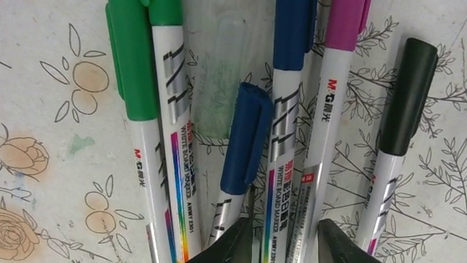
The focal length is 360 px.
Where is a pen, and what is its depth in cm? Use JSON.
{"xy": [418, 65], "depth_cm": 12.6}
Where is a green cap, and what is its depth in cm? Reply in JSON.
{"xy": [129, 28], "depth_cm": 11.7}
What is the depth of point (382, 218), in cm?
15.5
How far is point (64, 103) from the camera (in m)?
0.135
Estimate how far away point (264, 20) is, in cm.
12.7
